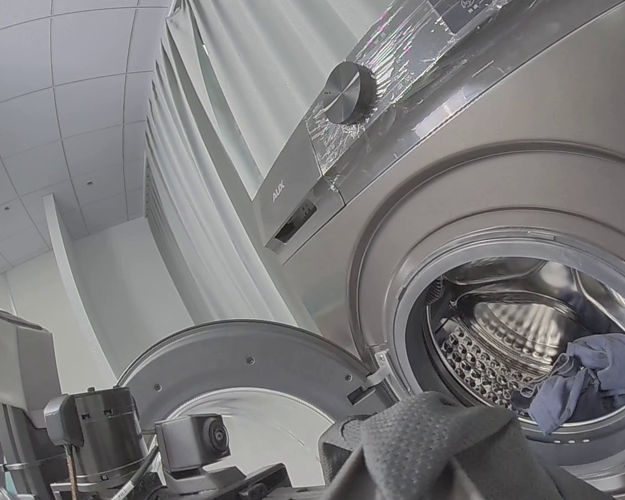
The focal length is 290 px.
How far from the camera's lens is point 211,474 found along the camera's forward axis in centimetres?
13.8

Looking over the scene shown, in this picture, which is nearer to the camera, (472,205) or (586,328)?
(472,205)

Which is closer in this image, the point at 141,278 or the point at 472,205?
the point at 472,205

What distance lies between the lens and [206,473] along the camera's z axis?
0.137 meters

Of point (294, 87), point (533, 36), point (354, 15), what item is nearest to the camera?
point (533, 36)

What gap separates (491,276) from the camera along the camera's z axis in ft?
1.604

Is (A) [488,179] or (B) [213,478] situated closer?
(B) [213,478]

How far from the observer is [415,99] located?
206mm

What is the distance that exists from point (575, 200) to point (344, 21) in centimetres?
98.9

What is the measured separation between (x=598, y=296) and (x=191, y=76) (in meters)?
2.105

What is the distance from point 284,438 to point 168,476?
23.1 cm

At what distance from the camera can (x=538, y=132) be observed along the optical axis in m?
0.145

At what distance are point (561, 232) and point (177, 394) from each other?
1.452 feet

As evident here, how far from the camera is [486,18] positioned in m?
0.137

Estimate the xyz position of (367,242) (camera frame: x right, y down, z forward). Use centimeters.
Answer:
(6.0, -0.9, 31.9)

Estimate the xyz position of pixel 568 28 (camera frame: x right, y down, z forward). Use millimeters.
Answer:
(142, -144, 105)

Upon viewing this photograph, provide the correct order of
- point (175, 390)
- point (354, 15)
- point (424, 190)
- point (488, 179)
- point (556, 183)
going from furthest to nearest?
point (354, 15) → point (175, 390) → point (424, 190) → point (488, 179) → point (556, 183)

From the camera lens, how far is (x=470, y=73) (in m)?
0.167

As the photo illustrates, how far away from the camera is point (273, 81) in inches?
45.87

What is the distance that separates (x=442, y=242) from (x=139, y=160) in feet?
12.325

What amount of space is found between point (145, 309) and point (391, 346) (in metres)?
3.896

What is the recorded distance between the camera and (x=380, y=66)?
0.222 metres

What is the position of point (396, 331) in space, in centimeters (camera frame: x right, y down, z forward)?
(9.8, 9.8, 32.7)
